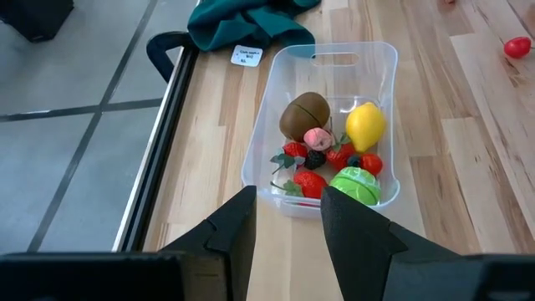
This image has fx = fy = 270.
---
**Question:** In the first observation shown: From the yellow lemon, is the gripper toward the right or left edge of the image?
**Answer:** left

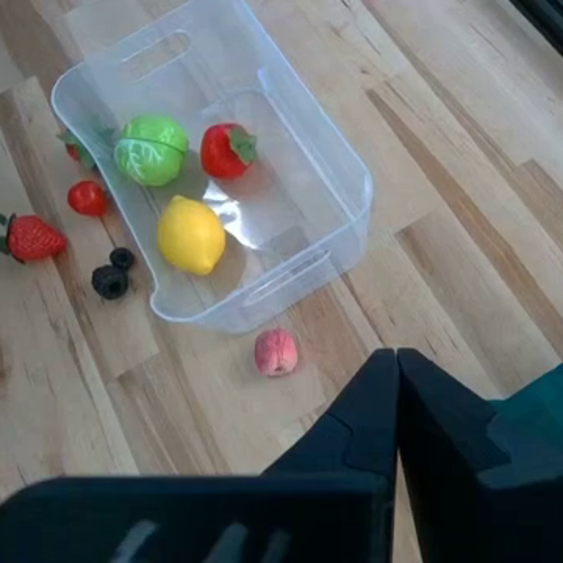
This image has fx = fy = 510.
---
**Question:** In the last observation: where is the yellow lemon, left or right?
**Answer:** left

